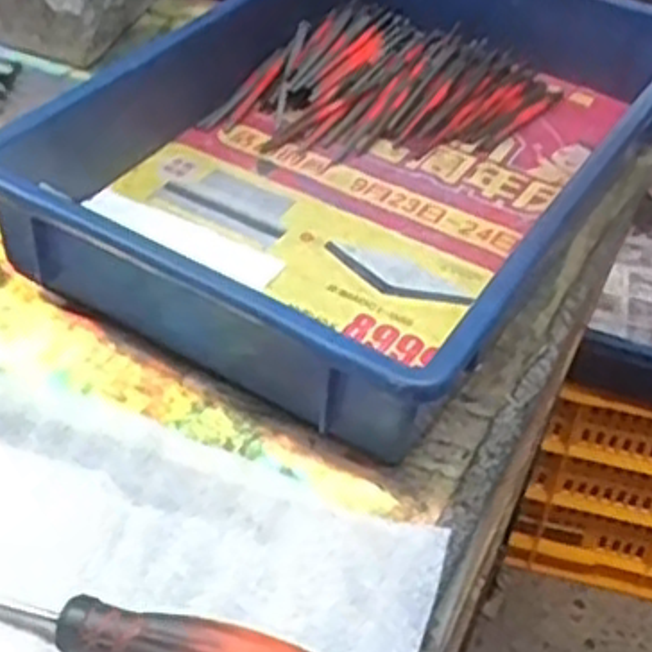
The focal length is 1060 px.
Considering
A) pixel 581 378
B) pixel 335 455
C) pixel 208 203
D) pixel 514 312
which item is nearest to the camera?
pixel 335 455

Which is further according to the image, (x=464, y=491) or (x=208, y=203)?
(x=208, y=203)

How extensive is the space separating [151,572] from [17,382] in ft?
0.424

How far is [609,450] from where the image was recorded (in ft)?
3.377

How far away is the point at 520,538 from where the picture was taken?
1134 mm

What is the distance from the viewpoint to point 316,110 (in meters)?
0.730

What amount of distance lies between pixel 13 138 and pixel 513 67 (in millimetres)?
404

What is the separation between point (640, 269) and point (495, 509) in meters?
0.702

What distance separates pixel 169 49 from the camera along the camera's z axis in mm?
661

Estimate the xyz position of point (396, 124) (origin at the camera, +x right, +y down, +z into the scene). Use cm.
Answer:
(4.9, -13.8, 72.7)

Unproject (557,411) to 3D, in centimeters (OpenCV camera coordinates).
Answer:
(22.0, 8.1, 101.3)

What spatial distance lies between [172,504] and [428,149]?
339 mm

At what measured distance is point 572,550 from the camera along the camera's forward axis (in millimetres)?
1139

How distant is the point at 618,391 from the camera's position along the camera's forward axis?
971mm

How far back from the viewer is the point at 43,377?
0.533 m

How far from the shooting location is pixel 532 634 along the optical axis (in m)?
1.098

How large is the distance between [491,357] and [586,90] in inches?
12.03

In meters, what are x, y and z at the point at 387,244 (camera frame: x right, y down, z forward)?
(0.037, -0.049, 0.636)

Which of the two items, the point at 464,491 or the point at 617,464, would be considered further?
the point at 617,464

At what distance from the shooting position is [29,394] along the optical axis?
0.523m

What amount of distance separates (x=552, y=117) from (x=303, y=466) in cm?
37.3

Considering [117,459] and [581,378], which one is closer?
[117,459]

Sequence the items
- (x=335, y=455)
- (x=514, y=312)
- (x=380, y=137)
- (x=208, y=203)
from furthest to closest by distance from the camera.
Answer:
(x=380, y=137) > (x=208, y=203) > (x=514, y=312) > (x=335, y=455)
